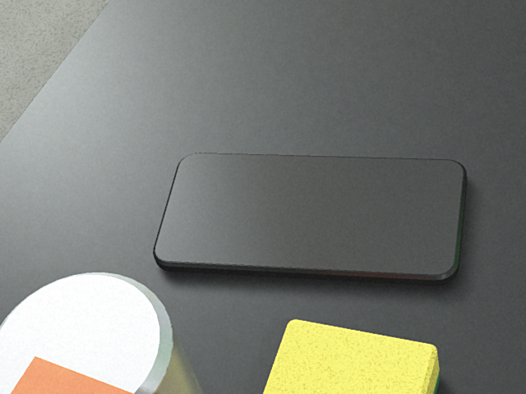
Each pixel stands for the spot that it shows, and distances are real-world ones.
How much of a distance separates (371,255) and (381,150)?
0.075m

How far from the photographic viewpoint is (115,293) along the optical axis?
1.463 ft

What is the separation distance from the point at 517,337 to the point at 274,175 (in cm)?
15.5

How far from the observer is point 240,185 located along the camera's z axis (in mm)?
602

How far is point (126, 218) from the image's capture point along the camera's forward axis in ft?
2.012

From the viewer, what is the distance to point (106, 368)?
42.5 cm

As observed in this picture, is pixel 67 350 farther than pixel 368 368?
No

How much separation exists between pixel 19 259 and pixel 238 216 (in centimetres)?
12.1

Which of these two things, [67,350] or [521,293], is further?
[521,293]

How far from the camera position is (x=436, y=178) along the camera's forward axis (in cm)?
58.2

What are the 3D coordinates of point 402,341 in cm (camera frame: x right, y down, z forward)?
(6.2, 6.4, 50.7)

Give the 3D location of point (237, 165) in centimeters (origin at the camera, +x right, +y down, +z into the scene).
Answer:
(-1.4, -1.7, 61.2)

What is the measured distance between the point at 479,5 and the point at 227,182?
7.40 inches

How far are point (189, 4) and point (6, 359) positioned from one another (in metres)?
0.334

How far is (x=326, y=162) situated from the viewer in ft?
1.975

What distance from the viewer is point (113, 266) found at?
0.595 metres

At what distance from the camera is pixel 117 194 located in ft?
2.050

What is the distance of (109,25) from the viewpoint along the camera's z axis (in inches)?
28.06

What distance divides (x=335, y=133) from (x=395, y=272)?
0.105m

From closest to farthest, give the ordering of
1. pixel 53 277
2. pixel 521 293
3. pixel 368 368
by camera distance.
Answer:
pixel 368 368
pixel 521 293
pixel 53 277

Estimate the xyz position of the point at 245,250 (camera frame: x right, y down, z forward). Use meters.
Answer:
(-0.009, 0.027, 0.576)

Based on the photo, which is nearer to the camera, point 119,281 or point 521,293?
point 119,281

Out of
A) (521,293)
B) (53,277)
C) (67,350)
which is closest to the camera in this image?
(67,350)
